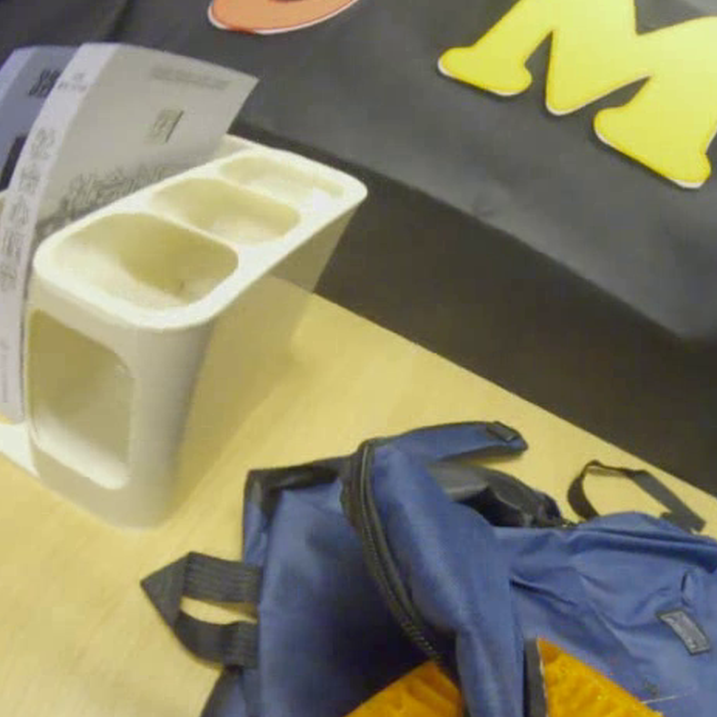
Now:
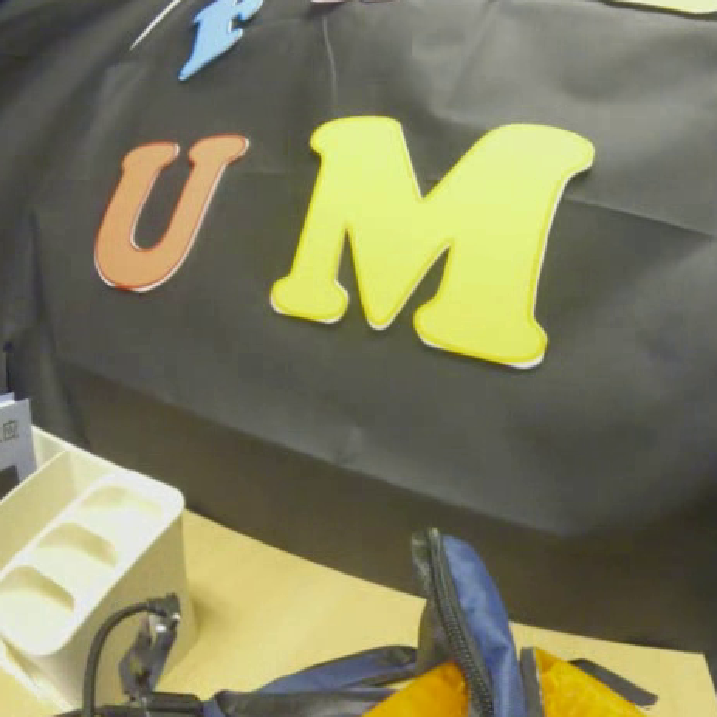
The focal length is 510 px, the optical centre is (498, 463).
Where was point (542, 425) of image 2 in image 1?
[686, 234]
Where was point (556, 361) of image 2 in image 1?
[711, 191]
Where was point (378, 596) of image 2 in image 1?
[453, 371]
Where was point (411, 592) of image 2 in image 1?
[486, 378]
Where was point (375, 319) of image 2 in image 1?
[555, 105]
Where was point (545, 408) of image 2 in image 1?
[693, 223]
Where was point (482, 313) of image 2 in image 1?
[663, 134]
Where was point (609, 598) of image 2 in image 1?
[673, 411]
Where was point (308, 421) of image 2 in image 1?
[447, 175]
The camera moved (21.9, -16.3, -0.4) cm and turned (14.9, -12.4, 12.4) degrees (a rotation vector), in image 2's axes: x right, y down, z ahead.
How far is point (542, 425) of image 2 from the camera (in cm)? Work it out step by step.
Match in image 1: (686, 234)
Lens distortion: too large to triangulate
Depth by eye ≈ 50.5 cm
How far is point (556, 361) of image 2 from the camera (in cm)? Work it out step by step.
Match in image 1: (711, 191)
Lens distortion: too large to triangulate
Depth by eye ≈ 48.7 cm
